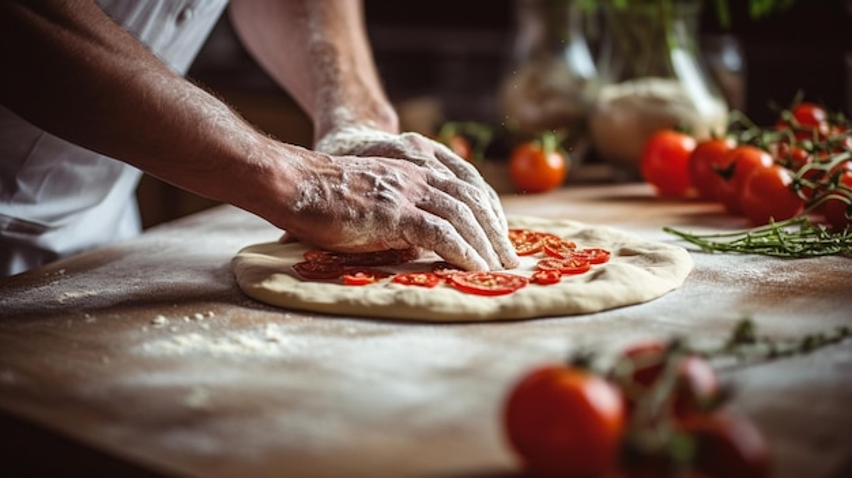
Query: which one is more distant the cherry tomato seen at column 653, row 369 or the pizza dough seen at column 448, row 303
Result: pizza dough
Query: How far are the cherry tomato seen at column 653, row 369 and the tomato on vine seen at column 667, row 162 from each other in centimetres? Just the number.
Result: 61.4
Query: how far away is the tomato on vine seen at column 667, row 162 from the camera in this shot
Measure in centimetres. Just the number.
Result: 135.5
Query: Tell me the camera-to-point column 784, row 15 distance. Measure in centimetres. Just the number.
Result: 174.7
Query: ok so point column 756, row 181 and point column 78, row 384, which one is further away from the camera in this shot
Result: point column 756, row 181
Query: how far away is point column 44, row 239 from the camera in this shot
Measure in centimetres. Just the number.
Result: 119.6
